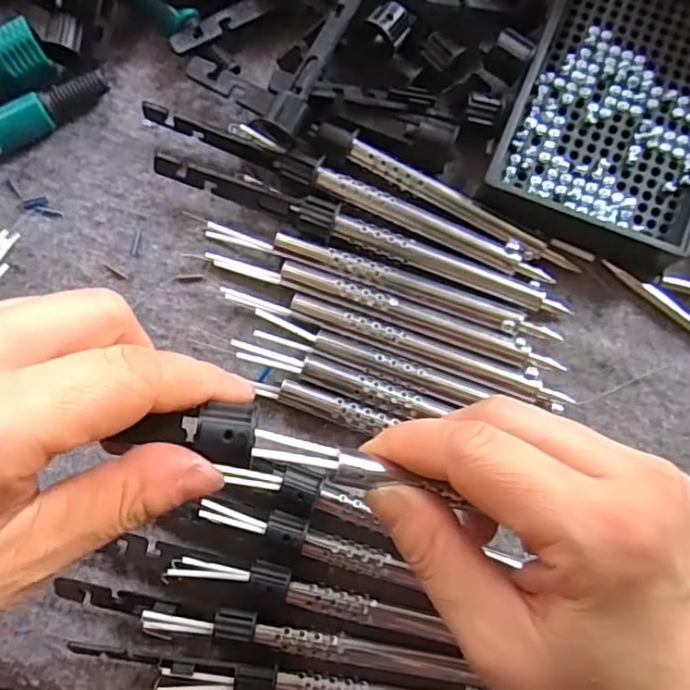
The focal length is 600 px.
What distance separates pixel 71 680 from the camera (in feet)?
0.805

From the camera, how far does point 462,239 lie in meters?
0.271

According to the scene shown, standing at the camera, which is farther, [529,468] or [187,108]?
[187,108]

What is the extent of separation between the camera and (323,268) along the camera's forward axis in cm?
26.6

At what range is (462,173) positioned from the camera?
283 millimetres

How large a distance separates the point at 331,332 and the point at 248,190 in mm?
74

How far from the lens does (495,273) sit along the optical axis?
270mm

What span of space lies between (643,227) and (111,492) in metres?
0.238

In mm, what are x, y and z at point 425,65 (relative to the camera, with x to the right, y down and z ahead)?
(36, -125, 277)

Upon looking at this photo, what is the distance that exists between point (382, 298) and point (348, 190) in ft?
0.169

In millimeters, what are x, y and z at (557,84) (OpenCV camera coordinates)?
(95, -116, 279)

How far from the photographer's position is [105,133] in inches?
11.40

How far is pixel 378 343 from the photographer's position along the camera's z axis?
10.28 inches

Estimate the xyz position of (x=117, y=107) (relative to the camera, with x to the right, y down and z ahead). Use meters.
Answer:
(-0.109, -0.113, 0.292)

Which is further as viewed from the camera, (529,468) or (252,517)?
(252,517)

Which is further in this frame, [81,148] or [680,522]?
[81,148]

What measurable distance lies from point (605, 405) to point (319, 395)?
0.411ft

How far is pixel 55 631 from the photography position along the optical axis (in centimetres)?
24.8

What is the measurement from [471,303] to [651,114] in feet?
0.388

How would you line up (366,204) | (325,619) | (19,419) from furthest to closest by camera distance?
(366,204)
(325,619)
(19,419)

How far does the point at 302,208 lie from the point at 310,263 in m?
0.024

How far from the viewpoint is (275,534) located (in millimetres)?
240

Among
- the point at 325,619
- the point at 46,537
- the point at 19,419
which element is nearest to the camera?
the point at 19,419
